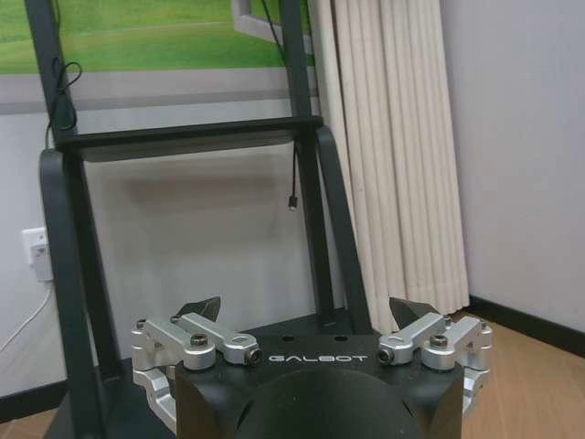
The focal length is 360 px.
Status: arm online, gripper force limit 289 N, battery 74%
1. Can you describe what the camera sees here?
A black stand with a shelf is in front of a pale wall, with a green picture or screen at the top and cables hanging from it. Long cream curtains hang to the right, above a wooden floor with dark skirting. A robot gripper with silver linkages reaches in from the bottom edge.
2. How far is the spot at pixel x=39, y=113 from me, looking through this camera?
796mm.
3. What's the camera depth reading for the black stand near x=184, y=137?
632mm.
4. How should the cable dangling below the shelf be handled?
Gently, without yanking it
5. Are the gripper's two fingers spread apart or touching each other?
Spread apart
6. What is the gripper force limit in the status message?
289 N
